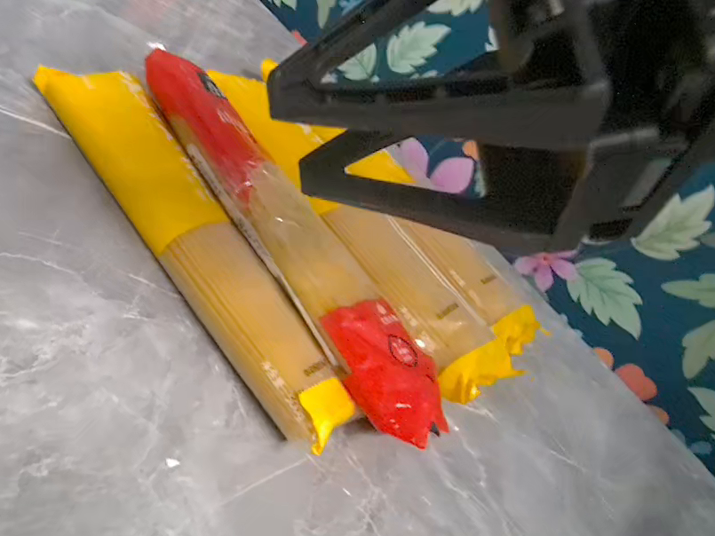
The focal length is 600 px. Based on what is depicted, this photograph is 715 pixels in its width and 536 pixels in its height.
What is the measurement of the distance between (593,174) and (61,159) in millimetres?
286

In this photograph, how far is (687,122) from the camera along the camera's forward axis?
0.167 m

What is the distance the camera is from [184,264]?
32.2 centimetres

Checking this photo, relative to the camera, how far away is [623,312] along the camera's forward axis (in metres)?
0.684

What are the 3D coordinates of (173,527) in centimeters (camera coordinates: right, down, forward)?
(-7.7, 10.3, 24.5)

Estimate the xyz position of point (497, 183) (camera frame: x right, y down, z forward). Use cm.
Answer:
(4.1, -2.6, 21.7)

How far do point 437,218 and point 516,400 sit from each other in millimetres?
300

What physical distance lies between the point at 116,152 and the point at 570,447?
1.209 ft

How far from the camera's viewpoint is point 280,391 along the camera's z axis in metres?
0.305

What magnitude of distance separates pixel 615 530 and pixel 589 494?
0.072 ft

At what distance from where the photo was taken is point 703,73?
148mm

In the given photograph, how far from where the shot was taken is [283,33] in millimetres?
699

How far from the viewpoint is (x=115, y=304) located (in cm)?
29.4

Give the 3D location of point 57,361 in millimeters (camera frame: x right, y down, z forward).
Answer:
(-137, 42, 250)

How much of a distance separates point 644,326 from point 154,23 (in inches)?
20.85

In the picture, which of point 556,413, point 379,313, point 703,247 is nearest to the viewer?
point 379,313

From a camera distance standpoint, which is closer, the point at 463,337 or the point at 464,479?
the point at 464,479

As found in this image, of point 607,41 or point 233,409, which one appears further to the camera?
point 233,409

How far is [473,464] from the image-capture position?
409 millimetres

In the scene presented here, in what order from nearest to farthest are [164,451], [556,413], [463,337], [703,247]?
[164,451] → [463,337] → [556,413] → [703,247]

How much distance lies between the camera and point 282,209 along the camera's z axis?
37.4cm

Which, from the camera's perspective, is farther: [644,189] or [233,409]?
[233,409]

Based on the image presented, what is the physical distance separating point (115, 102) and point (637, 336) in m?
0.536
